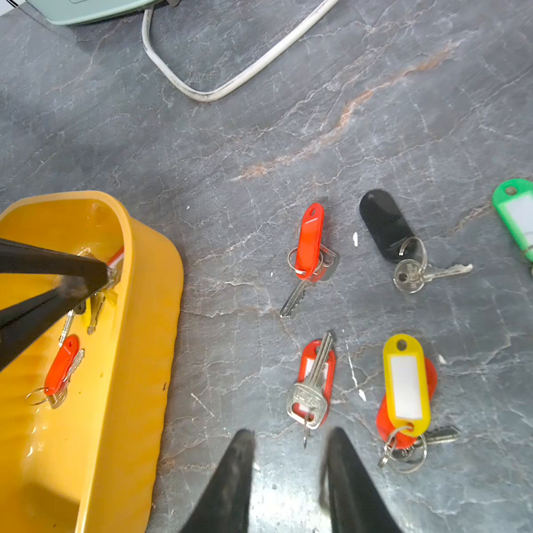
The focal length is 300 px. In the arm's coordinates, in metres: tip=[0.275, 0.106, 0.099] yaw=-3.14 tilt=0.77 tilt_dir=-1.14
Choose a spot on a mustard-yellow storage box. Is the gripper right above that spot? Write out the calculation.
Mustard-yellow storage box: pixel (145, 323)
Going straight down, the gripper lands at: (349, 388)
Offset right in the image ≈ -0.118 m
Offset up in the image ≈ 0.035 m
Image right, in the arm's axes = (cos(yaw), sin(yaw)) = (cos(-3.14), sin(-3.14)) = (-1.000, -0.002)
Image up, in the arm's axes = (-sin(yaw), cos(yaw)) = (0.002, -1.000)
Move = offset right × image right + offset up × image up = -0.118 × (-1.000, -0.002) + 0.035 × (0.002, -1.000) = (0.118, -0.035) m
New position = tip + move = (0.275, 0.106) + (0.118, -0.035) = (0.393, 0.071) m
Distance to move = √(0.118² + (-0.035)²) = 0.123 m
Lined up (within 0.02 m)? 0.123 ≥ 0.02, so no
